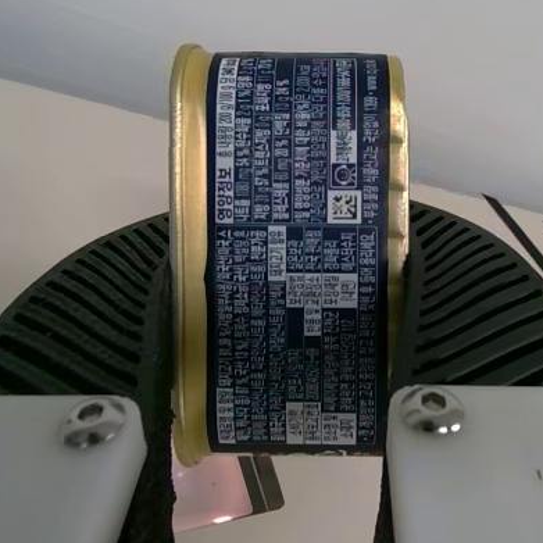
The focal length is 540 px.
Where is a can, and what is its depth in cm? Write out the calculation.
Location: (289, 143)
Endpoints: (288, 54), (288, 452)
Apparent span = 452 - 54 = 398 px
Real span ≈ 7.8 cm
Distance = focal length · real span / apparent span = 540 · 7.8 / 398 = 10.6 cm
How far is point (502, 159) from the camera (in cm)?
62.7
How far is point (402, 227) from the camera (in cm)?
10.6
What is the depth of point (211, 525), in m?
0.20
